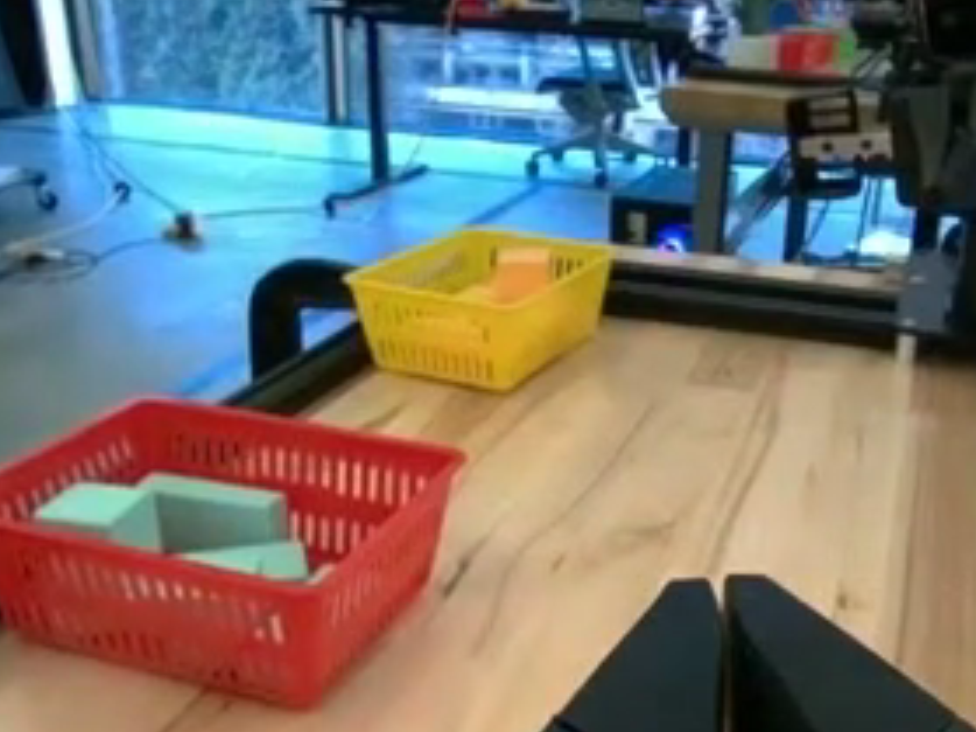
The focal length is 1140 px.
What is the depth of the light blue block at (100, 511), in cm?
39.0
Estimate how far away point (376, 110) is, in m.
4.995
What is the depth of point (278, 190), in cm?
483.8
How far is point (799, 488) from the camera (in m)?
0.555
